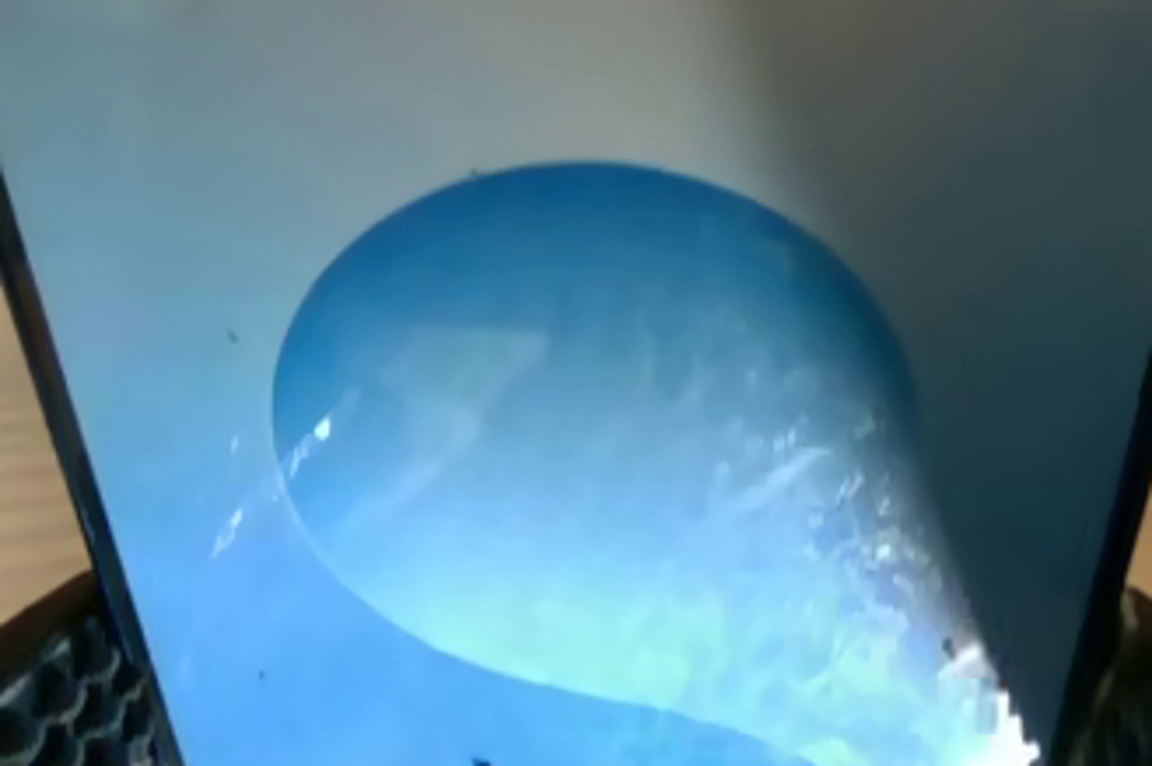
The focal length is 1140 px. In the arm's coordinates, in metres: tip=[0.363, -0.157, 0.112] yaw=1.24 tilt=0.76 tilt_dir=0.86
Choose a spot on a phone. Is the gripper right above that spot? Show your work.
Phone: pixel (597, 15)
Going straight down, the gripper lands at: (613, 648)
Error right in the image ≈ 0.005 m
Error up in the image ≈ 0.056 m
Image right, in the arm's axes = (cos(yaw), sin(yaw)) = (cos(1.24), sin(1.24)) = (0.325, 0.946)
Image up, in the arm's axes = (-sin(yaw), cos(yaw)) = (-0.946, 0.325)
Move = error right · image right + error up · image up = 0.005 · (0.325, 0.946) + 0.056 · (-0.946, 0.325) = (-0.051, 0.023) m
Goal = tip + move = (0.363, -0.157) + (-0.051, 0.023) = (0.312, -0.134) m
Length of the move = √((-0.051)² + 0.023²) = 0.056 m
Lined up (within 0.02 m)? 0.056 ≥ 0.02, so no
